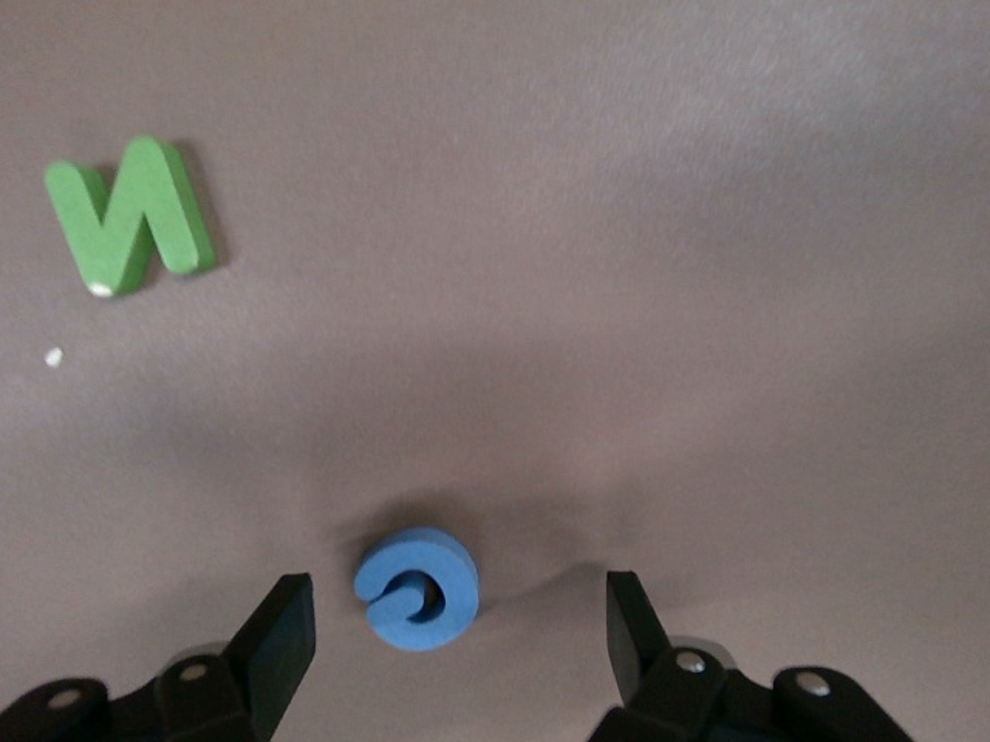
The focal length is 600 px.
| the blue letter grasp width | 3 cm |
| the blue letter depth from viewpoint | 15 cm |
